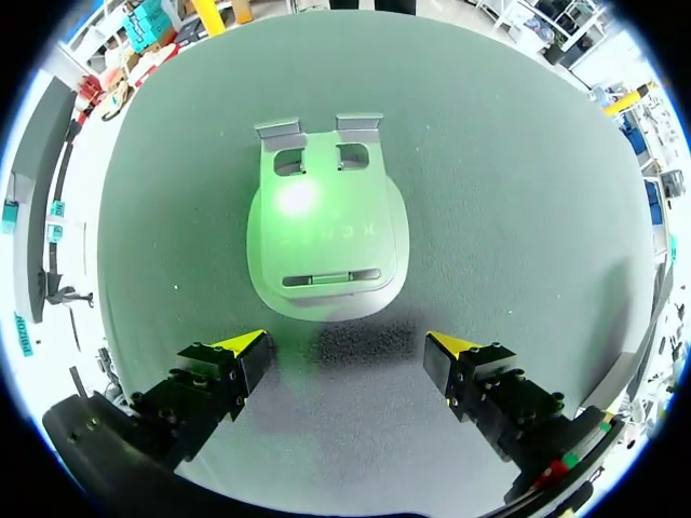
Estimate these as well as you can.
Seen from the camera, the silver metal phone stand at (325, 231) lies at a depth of 3.8 inches.
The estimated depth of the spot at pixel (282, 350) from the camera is 4.3 inches.
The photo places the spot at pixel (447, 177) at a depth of 4.7 inches.
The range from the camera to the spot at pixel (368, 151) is 3.9 inches.
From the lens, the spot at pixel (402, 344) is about 4.4 inches away.
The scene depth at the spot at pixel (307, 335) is 4.4 inches.
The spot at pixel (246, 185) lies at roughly 4.5 inches from the camera.
